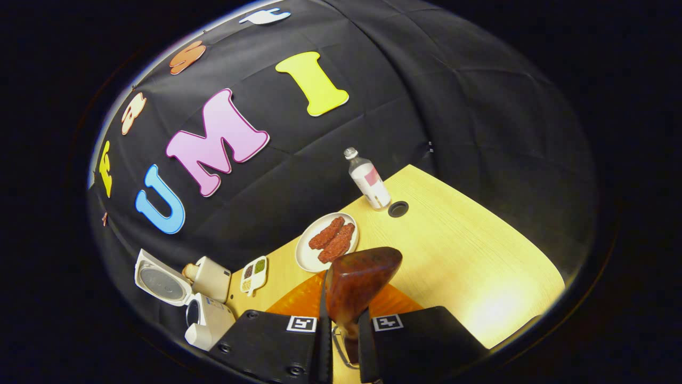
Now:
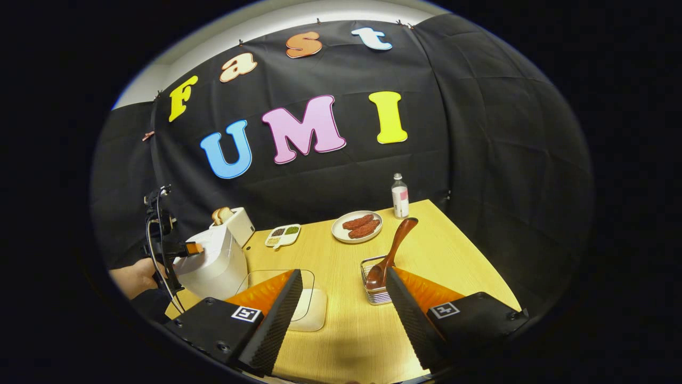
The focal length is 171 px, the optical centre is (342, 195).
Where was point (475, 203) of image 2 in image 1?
[469, 151]
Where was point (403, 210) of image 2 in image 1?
[379, 196]
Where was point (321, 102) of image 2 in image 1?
[217, 101]
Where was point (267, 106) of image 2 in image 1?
[166, 137]
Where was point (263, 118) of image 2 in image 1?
[167, 153]
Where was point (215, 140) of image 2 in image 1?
[143, 198]
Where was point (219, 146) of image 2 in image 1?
[150, 204]
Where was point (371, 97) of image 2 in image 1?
[279, 67]
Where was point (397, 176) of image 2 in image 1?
[350, 153]
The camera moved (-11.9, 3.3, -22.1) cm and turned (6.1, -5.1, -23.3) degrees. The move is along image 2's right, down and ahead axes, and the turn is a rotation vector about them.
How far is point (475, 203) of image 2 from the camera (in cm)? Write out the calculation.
Same point in image 1: (469, 151)
Lens distortion: too large to triangulate
Depth ~ 70.8 cm
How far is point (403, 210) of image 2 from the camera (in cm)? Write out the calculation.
Same point in image 1: (379, 196)
Lens distortion: small
Without the rotation = (379, 196) rotated by (-6.1, 5.1, 23.3) degrees = (388, 232)
Disparity in y = 232 - 210 = 22 px
Pixels from centre = 232 - 195 = 37 px
Depth = (focal length * move down - pixels from centre * move ahead) / disparity = (171 * 3.3 - 37 * (-22.1)) / 22 = (564.3 - (-817.7)) / 22 = 1382 / 22 = 62.8 cm
